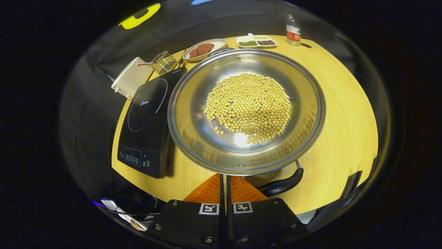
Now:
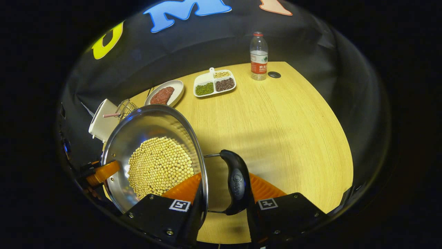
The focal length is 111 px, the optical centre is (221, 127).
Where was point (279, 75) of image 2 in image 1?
[310, 46]
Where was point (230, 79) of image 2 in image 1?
[270, 40]
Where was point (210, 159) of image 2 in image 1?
hidden
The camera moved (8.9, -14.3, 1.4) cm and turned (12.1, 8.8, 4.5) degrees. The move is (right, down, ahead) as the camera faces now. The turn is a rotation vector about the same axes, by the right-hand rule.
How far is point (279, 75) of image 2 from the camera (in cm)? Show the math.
Same point in image 1: (310, 46)
Lens distortion: too large to triangulate
Depth ~ 36.6 cm
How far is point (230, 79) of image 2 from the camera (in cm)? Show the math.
Same point in image 1: (270, 40)
Lens distortion: too large to triangulate
Depth ~ 38.6 cm
